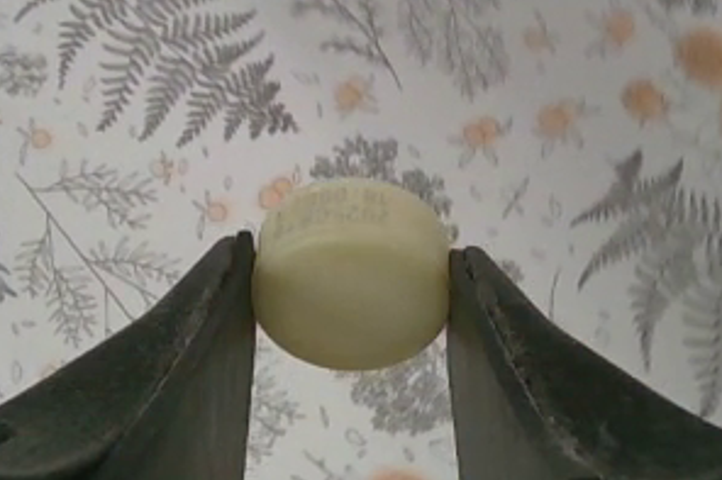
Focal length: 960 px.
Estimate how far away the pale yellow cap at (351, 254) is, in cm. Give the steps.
Real size ≈ 3.0 cm
Endpoints: (347, 371), (354, 179)
Size in the image = √((354 − 347)² + (371 − 179)²) = 192 px
Distance from the camera = focal length × real size / size in the image = 960 × 3.0 / 192 = 15.0 cm
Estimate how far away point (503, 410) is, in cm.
9.1
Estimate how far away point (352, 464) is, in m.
0.385
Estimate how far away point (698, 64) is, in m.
0.453
